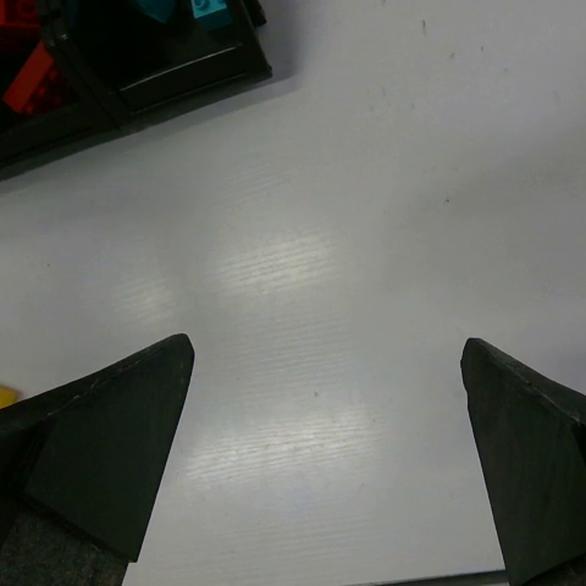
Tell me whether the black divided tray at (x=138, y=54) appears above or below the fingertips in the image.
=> above
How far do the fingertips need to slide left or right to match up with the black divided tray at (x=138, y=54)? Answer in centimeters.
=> left by 15.8 centimeters
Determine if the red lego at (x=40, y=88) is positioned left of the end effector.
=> yes
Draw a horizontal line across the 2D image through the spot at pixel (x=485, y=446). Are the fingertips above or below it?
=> above
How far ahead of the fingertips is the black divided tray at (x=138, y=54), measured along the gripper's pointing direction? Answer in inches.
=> 11.8 inches
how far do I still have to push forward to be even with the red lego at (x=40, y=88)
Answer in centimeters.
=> 26.2 centimeters
